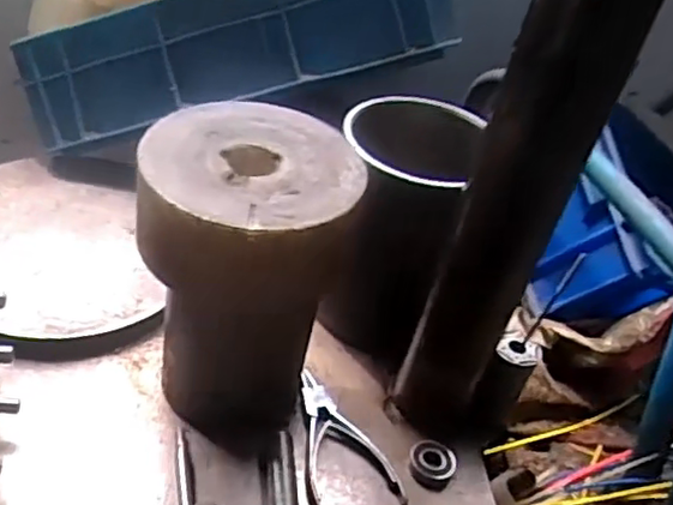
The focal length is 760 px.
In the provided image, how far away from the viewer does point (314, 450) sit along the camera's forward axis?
58.0 cm

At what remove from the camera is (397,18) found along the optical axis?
0.723 meters

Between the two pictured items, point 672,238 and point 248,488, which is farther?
point 672,238

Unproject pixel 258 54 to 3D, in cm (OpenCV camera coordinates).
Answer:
(-7.6, -19.2, 73.3)

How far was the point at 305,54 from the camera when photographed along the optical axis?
732 millimetres

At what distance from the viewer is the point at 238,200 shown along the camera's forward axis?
1.479 feet

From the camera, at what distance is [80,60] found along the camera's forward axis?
0.726m

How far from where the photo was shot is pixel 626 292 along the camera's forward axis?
2.723ft

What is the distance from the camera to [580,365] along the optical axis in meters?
0.794

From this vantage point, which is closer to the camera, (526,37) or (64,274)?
(526,37)

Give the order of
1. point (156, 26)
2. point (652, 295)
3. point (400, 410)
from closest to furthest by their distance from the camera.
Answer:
1. point (400, 410)
2. point (156, 26)
3. point (652, 295)

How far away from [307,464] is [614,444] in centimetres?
36.4

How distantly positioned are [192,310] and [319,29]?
331 mm

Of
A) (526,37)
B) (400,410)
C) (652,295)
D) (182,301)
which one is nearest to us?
(526,37)

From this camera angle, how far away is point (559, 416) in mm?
798

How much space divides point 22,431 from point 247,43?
1.351ft

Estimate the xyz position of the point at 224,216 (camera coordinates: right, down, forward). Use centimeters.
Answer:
(-6.5, -2.1, 43.7)

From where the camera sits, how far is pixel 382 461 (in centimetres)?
58.8

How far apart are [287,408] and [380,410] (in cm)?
8.0

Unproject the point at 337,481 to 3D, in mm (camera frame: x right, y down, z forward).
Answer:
(0, 172, 571)

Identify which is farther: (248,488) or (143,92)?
(143,92)

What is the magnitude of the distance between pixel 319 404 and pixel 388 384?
73 millimetres

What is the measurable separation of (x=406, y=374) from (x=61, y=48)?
17.85 inches
